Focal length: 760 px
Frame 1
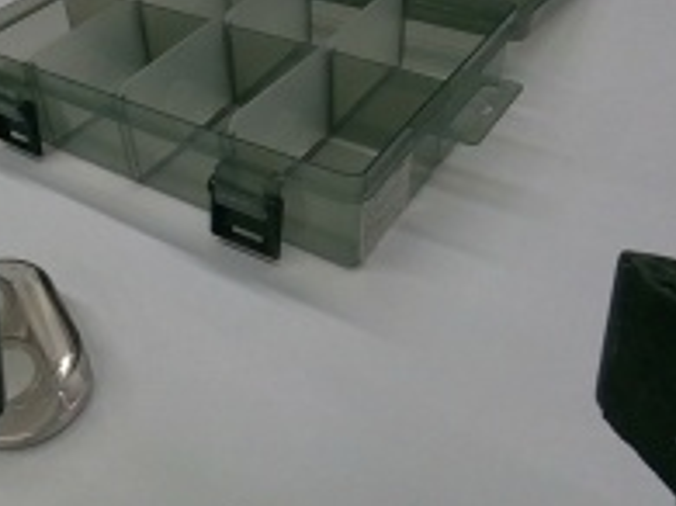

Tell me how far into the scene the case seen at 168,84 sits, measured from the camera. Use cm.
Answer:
28.1cm
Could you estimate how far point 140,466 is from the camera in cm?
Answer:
20.0cm
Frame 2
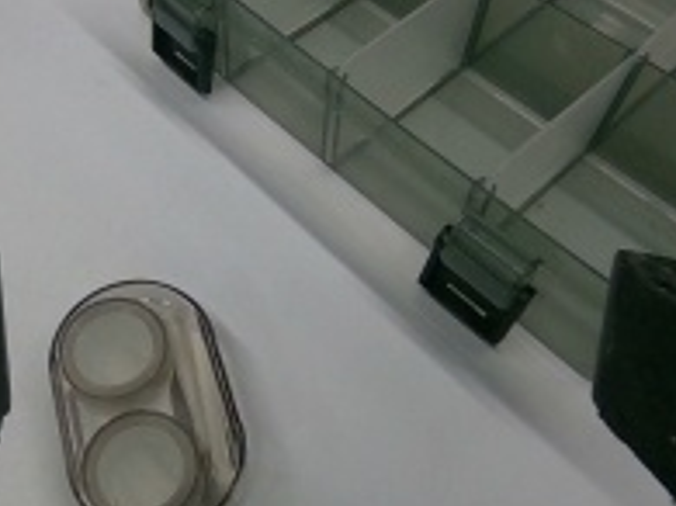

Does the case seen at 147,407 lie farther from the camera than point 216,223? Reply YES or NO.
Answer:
NO
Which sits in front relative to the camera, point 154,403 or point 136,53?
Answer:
point 154,403
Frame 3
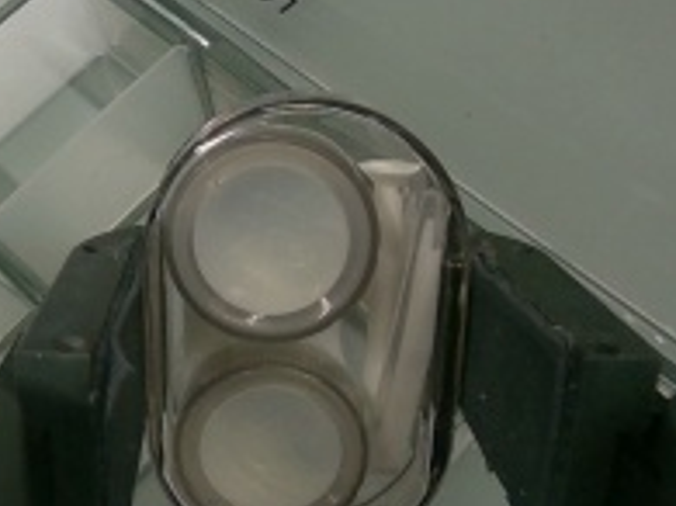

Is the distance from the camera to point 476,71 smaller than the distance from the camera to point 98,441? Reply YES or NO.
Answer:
NO
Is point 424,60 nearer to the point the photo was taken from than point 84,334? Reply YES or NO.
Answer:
NO
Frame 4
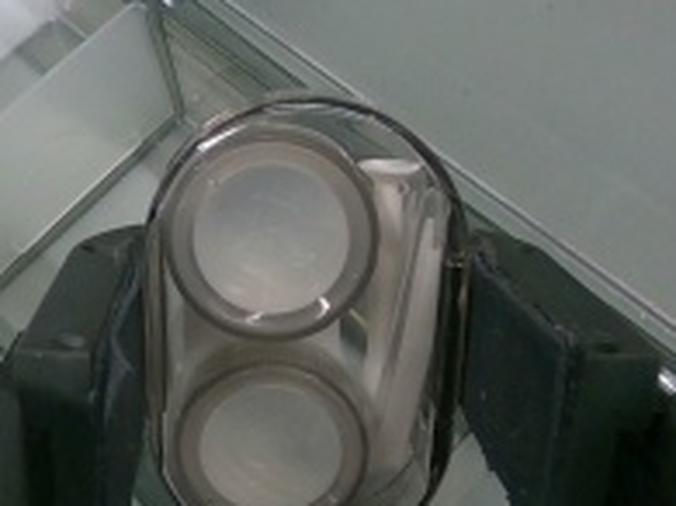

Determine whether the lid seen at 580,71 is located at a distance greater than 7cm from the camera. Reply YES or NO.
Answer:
YES
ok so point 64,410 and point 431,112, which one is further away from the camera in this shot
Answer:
point 431,112
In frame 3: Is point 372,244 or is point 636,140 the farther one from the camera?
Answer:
point 636,140
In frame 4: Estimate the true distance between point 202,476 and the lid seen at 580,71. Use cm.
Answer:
13.2cm
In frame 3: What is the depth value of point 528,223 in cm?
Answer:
18.4cm
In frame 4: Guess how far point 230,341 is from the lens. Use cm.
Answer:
8.5cm
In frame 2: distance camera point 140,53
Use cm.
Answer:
25.2cm
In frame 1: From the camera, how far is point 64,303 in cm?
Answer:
24.2cm
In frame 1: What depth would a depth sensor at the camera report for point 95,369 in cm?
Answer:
22.3cm
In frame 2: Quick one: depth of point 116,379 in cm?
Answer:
17.4cm
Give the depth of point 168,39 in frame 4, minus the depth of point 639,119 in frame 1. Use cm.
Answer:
-17.2cm
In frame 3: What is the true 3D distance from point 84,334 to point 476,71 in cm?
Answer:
15.4cm
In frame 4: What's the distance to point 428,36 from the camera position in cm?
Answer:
17.6cm
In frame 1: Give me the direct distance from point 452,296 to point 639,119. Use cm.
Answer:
13.1cm
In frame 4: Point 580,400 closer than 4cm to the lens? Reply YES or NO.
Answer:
NO
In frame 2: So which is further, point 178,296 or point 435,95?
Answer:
point 435,95
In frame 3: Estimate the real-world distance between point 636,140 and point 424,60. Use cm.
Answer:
5.5cm
